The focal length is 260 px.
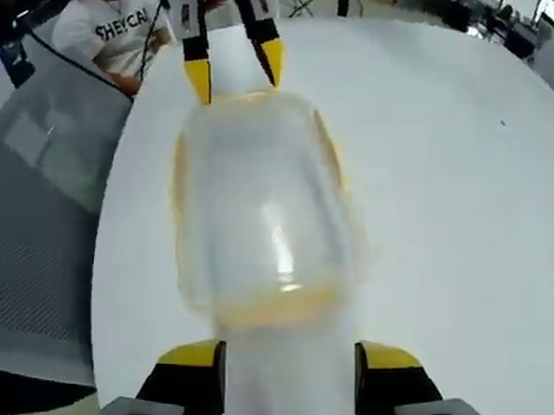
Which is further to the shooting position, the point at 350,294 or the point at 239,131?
the point at 239,131

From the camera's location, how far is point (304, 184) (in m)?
0.252

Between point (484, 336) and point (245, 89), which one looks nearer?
point (484, 336)

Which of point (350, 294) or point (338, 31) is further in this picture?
point (338, 31)

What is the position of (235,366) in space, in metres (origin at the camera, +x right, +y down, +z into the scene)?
(-0.031, 0.116, 0.167)

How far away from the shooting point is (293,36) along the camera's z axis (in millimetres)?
477

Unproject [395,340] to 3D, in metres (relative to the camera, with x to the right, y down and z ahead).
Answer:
(0.089, 0.099, 0.166)

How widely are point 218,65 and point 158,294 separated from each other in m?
0.392

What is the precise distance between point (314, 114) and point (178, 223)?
20.3 centimetres

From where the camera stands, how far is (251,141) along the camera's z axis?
29.2 cm

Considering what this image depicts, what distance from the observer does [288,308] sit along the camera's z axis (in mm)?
190

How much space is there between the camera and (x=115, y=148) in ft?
1.140

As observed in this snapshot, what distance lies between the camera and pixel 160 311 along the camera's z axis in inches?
7.66

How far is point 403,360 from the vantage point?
7.8 centimetres

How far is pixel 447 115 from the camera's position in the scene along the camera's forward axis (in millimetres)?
308

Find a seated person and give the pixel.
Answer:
(118, 24)

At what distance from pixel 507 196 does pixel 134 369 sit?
1.392 feet

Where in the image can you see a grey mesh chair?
(10,261)

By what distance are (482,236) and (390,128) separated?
0.543 ft
